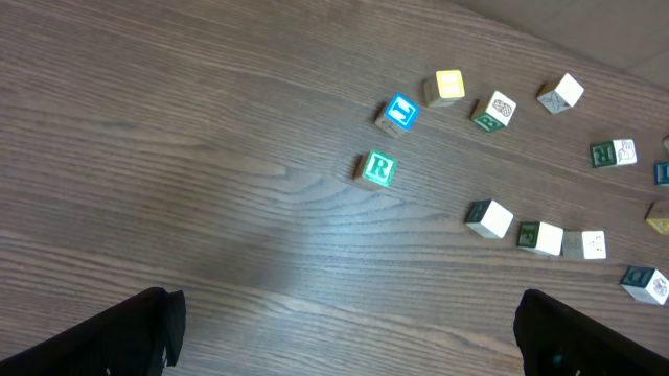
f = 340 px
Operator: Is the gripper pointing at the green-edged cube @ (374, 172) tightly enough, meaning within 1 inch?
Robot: No
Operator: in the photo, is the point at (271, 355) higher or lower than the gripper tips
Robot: Lower
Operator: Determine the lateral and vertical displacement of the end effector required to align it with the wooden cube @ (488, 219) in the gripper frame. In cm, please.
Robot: 16.1 centimeters to the right; 11.3 centimeters down
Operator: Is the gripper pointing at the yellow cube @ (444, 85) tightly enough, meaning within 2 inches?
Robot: No
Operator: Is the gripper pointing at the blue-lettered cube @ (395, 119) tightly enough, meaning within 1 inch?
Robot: No
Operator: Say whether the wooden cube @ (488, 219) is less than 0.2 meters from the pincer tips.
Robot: No
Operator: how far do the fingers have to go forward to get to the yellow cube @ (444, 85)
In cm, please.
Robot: About 30.2 centimeters
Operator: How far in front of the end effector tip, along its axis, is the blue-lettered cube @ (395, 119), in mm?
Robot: About 269 millimeters
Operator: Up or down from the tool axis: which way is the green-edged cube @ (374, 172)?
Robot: Down
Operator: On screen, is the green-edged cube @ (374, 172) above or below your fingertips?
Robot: Above
